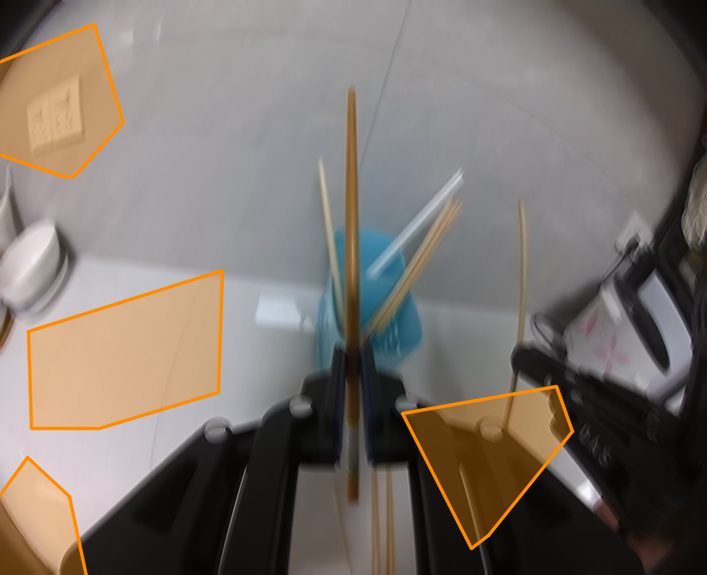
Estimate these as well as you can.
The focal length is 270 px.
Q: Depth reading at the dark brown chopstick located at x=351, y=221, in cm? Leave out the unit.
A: 13.3
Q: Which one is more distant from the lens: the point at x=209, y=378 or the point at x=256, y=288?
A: point at x=256, y=288
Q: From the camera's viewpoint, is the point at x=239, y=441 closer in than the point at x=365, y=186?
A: Yep
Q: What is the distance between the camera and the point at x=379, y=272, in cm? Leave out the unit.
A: 31.4
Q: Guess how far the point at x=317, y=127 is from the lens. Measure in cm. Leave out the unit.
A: 23.4
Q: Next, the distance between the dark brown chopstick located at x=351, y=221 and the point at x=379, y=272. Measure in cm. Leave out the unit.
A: 18.4
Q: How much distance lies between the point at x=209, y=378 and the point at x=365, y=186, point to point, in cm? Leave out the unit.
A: 29.0
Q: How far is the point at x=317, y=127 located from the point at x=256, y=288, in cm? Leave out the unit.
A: 24.8
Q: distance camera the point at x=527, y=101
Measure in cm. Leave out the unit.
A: 19.4
